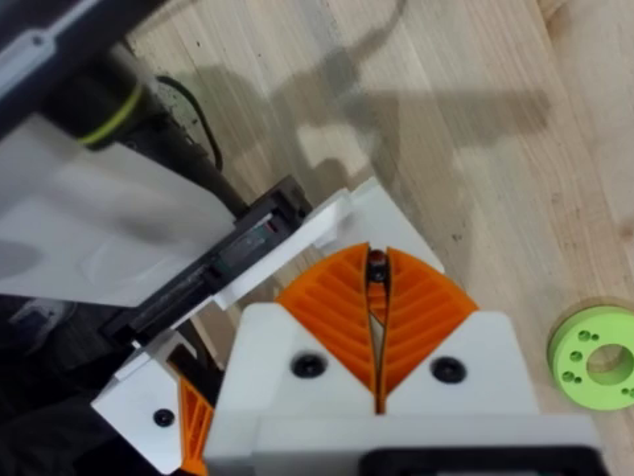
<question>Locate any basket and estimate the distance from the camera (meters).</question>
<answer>This photo doesn't show any basket.</answer>
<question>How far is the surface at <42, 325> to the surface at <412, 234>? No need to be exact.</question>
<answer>1.57 m</answer>
